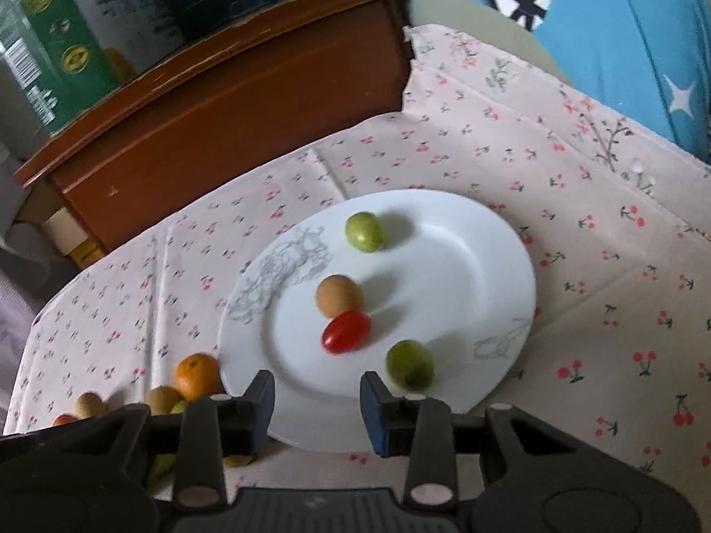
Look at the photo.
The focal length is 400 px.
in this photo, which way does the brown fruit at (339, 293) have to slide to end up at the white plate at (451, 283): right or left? right
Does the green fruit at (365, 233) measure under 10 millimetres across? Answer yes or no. no
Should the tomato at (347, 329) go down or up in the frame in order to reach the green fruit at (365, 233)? up
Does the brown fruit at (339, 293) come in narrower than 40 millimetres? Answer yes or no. yes
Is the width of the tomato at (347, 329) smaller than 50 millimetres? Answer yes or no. yes
